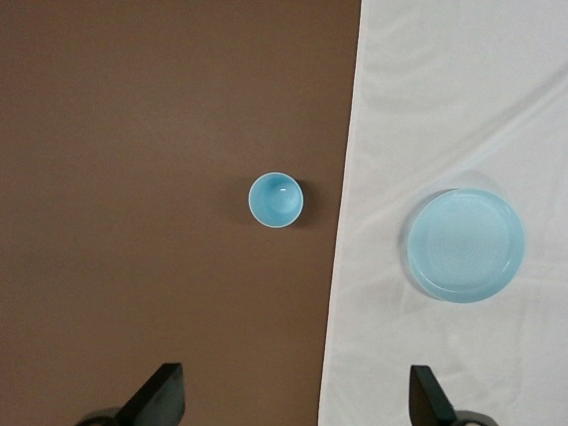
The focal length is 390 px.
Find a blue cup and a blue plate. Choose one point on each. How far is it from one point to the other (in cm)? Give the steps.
Blue cup: pixel (276, 198), depth: about 61.1 cm
Blue plate: pixel (466, 240), depth: about 61.3 cm
Offset in the image plane: about 31.1 cm
Depth offset = 61.3 - 61.1 = 0.2 cm
Total distance = sqrt(offset in the image plane^2 + depth offset^2) = sqrt(31.1^2 + 0.2^2) = 31.1 cm
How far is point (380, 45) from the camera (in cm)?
57.3
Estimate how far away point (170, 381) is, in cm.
13.8
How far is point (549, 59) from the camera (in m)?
0.570
